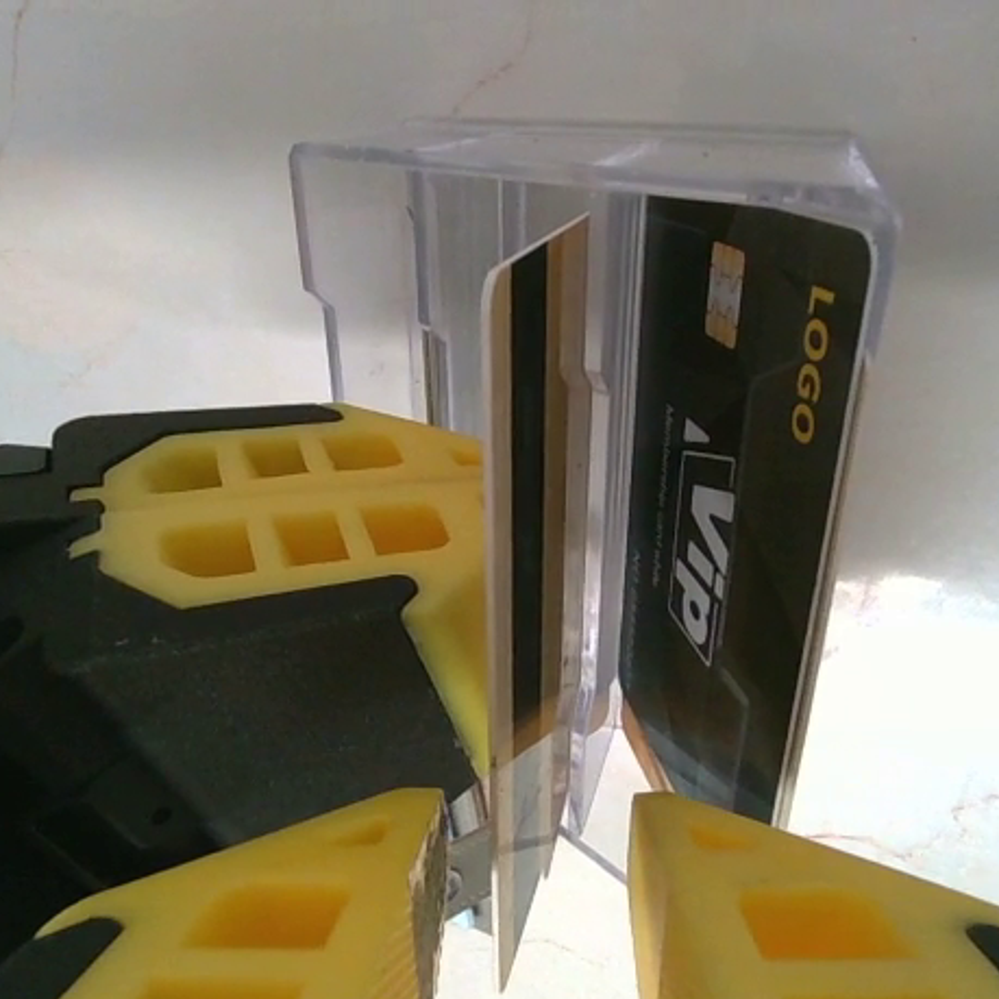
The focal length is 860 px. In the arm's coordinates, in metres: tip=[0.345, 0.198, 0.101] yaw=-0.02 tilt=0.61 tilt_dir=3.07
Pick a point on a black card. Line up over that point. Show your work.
Black card: at (741, 501)
Going straight down, the gripper lands at: (680, 678)
Error right in the image ≈ 0.007 m
Error up in the image ≈ 0.030 m
Image right, in the arm's axes = (cos(yaw), sin(yaw)) = (cos(-0.02), sin(-0.02)) = (1.000, -0.020)
Image up, in the arm's axes = (-sin(yaw), cos(yaw)) = (0.020, 1.000)
Move = error right · image right + error up · image up = 0.007 · (1.000, -0.020) + 0.030 · (0.020, 1.000) = (0.008, 0.030) m
Target = tip + move = (0.345, 0.198) + (0.008, 0.030) = (0.353, 0.228) m
Distance to move = √(0.008² + 0.030²) = 0.031 m
Already lined up (within 0.02 m)? 0.031 ≥ 0.02, so no
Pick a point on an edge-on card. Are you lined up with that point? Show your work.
Edge-on card: at (527, 564)
Going straight down, the gripper lands at: (680, 678)
Error right in the image ≈ -0.014 m
Error up in the image ≈ 0.021 m
Image right, in the arm's axes = (cos(yaw), sin(yaw)) = (cos(-0.02), sin(-0.02)) = (1.000, -0.020)
Image up, in the arm's axes = (-sin(yaw), cos(yaw)) = (0.020, 1.000)
Move = error right · image right + error up · image up = -0.014 · (1.000, -0.020) + 0.021 · (0.020, 1.000) = (-0.014, 0.021) m
Target = tip + move = (0.345, 0.198) + (-0.014, 0.021) = (0.331, 0.219) m
Distance to move = √((-0.014)² + 0.021²) = 0.025 m
Lined up (within 0.02 m)? 0.025 ≥ 0.02, so no
